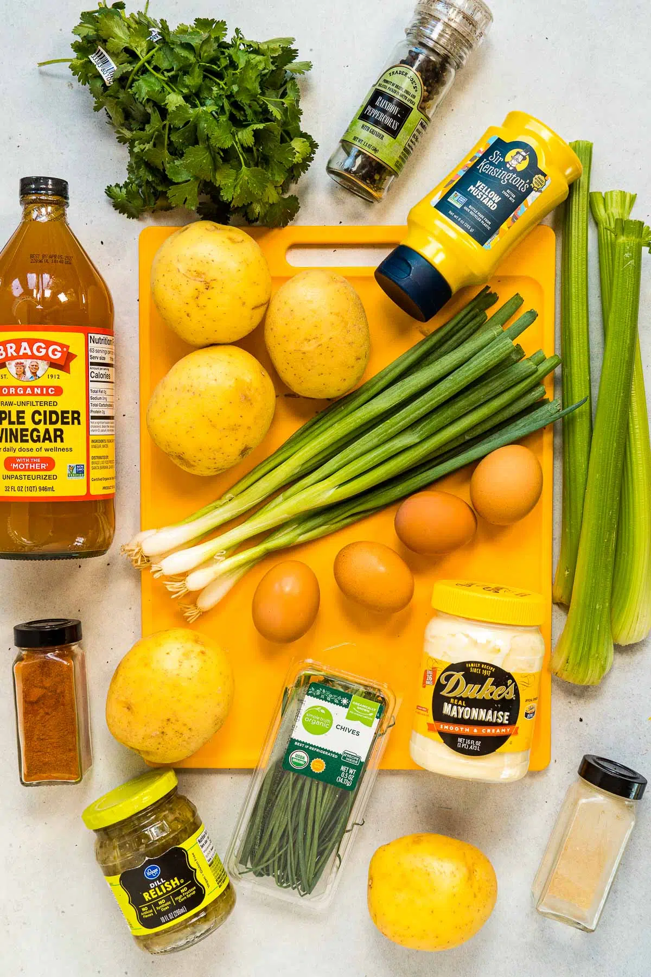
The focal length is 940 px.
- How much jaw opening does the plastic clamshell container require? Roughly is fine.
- Approx. 8 cm
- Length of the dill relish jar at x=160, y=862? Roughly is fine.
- Approx. 11 cm
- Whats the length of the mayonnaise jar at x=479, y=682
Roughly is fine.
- Approx. 12 cm
